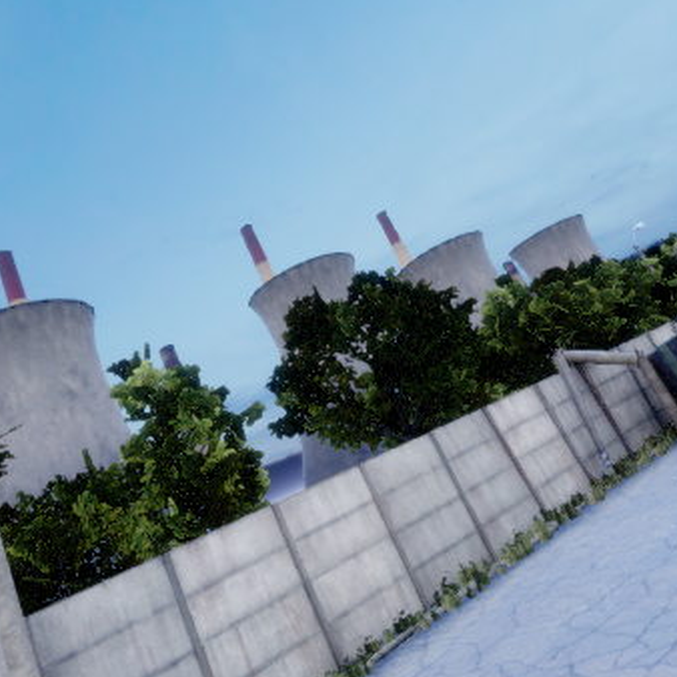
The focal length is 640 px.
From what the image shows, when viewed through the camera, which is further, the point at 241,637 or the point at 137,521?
the point at 137,521

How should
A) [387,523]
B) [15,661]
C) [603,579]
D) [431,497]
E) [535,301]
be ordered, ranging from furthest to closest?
[535,301] > [431,497] > [387,523] > [603,579] > [15,661]

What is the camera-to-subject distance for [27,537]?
15.5 meters

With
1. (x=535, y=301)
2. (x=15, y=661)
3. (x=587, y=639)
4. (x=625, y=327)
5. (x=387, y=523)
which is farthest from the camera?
(x=625, y=327)

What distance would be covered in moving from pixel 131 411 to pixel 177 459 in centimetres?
182

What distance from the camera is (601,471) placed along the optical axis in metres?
21.9

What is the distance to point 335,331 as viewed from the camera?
25.4 m

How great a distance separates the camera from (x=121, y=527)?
1642 cm

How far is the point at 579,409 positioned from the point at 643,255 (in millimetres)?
23601

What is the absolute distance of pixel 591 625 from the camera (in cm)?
1124

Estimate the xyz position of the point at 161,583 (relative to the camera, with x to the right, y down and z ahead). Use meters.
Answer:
(-3.64, 4.90, 13.07)

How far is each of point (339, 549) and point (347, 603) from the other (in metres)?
1.16

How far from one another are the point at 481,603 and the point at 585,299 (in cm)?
1873

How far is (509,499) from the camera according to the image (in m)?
20.0

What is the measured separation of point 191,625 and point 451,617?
5.78 m

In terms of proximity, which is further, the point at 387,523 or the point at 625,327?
the point at 625,327

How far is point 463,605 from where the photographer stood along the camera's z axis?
617 inches

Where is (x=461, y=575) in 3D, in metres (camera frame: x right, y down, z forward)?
(3.00, 5.98, 17.42)

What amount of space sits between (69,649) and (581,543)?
38.2 ft

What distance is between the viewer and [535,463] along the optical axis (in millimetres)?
21401

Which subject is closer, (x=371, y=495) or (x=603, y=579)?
(x=603, y=579)

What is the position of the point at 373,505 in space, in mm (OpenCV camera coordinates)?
(772, 4203, 16977)

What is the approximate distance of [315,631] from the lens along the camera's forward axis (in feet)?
48.0
